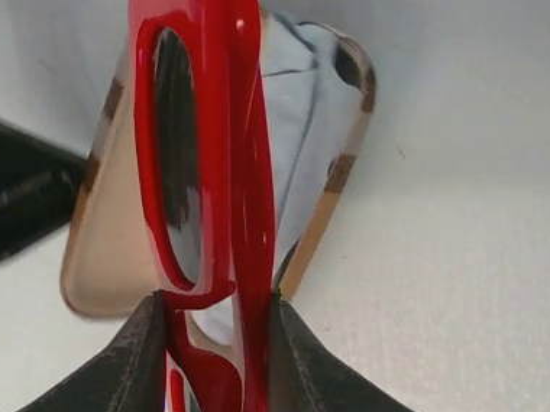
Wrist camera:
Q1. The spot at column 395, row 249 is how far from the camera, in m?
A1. 0.269 m

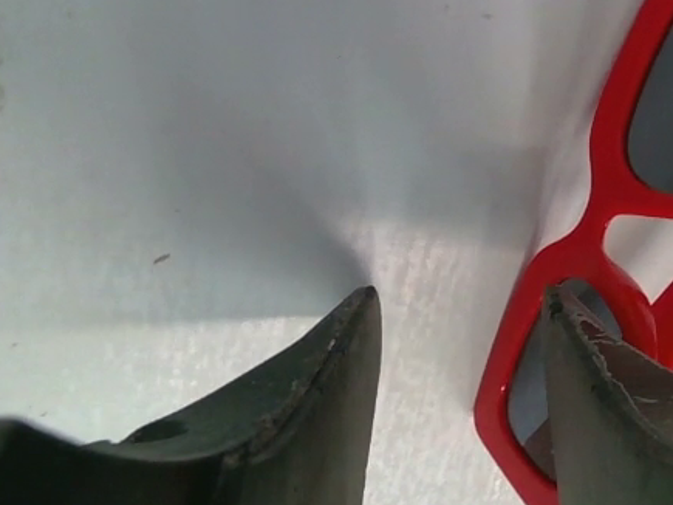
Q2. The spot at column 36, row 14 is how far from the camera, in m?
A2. 0.113 m

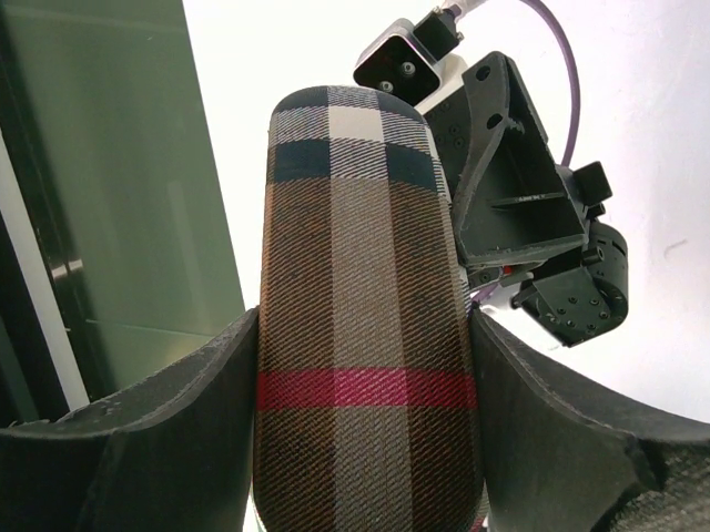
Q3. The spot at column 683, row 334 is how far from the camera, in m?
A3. 0.696 m

